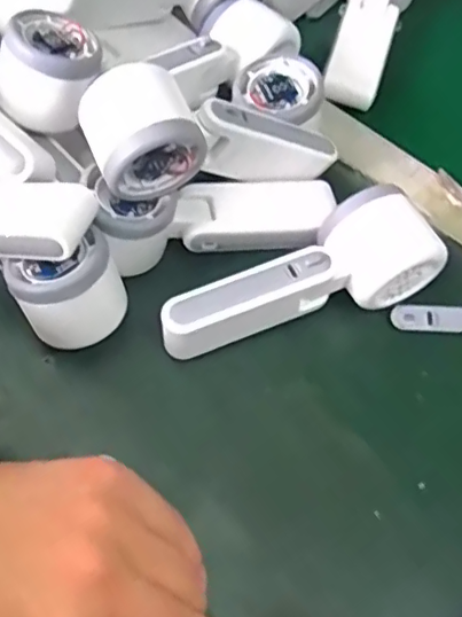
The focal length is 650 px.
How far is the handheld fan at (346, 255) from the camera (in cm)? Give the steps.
Edges: (179, 360), (427, 220)
Physical span ≈ 16.4 cm
Apparent span = √((427 − 179)² + (360 − 220)²) = 285 px
Distance = focal length × physical span ÷ apparent span = 650 × 16.4 ÷ 285 = 37.4 cm
